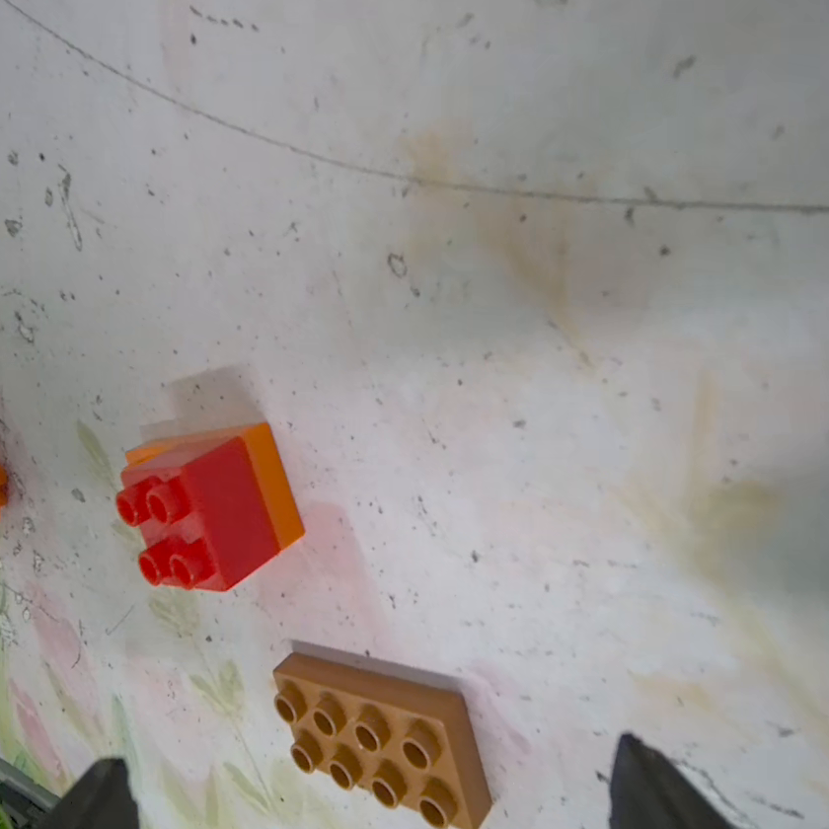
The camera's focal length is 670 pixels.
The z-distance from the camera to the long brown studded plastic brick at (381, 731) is 0.172 m.
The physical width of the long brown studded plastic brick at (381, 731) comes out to 0.030 m.
